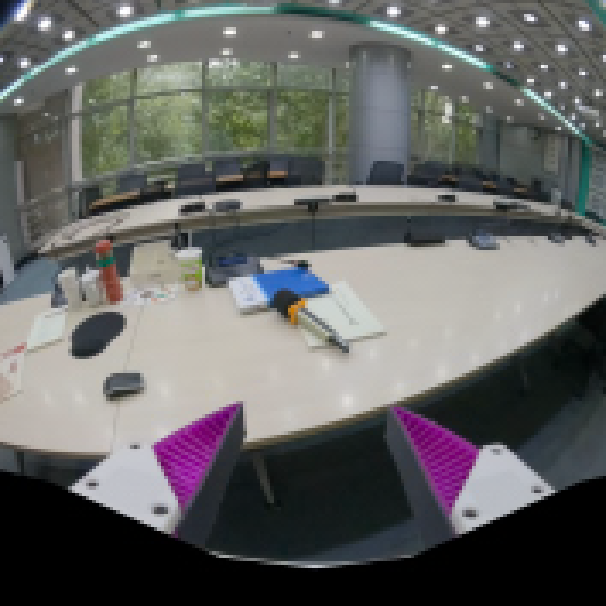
Which one is closer to the lens, the surface at 213,77 or the surface at 299,196, in this image?
surface at 299,196
From where this photo was taken, how far away is the surface at 501,361? (Unit: feet) Number only.
2.2
Estimate depth: the surface at 279,231. (Unit: feet) Number only.
8.9
Is the surface at 443,402 less than 10 ft away from where the picture was taken? (Y/N)
Y
Compute the depth of the surface at 296,196 in camera coordinates. (Unit: feet) Number only.
8.0
I'm wondering how far the surface at 213,77 is from the surface at 443,402. (Unit: feet) Number only.
19.7
How far is the surface at 392,148 from me, looking through this camera? (Unit: feet) Number only.
12.8
